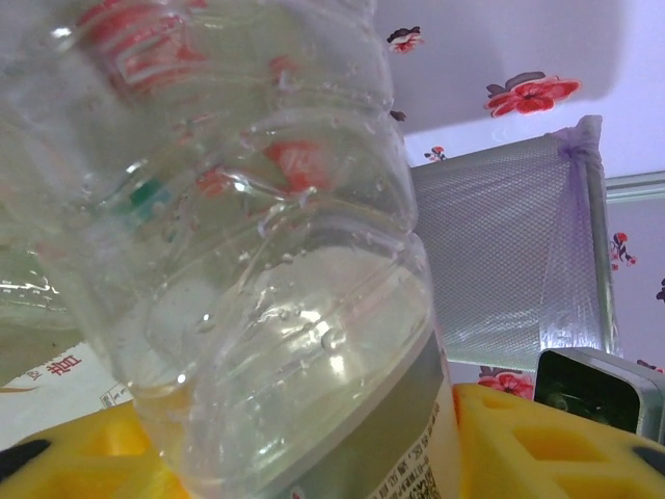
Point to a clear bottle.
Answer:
[270, 312]

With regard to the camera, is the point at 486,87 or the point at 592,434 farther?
the point at 486,87

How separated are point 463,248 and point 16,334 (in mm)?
316

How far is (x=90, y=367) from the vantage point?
205 millimetres

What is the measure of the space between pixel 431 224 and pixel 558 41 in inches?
12.07

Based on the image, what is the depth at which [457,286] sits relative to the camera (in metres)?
0.343

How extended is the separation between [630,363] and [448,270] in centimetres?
20.1

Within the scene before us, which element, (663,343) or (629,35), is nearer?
(629,35)

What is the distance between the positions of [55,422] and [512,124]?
66.2cm

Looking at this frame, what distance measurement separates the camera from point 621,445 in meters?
0.066

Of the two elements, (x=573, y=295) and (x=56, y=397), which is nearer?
(x=56, y=397)

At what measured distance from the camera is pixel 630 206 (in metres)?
0.726

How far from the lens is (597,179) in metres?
0.304

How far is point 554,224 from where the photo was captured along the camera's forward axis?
310 mm

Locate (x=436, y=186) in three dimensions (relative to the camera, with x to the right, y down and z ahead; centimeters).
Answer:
(10.0, -6.0, 39.2)

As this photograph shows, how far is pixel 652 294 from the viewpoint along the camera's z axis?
66.6cm

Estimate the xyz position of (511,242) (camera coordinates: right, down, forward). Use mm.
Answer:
(144, -5, 326)

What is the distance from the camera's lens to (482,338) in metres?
0.335
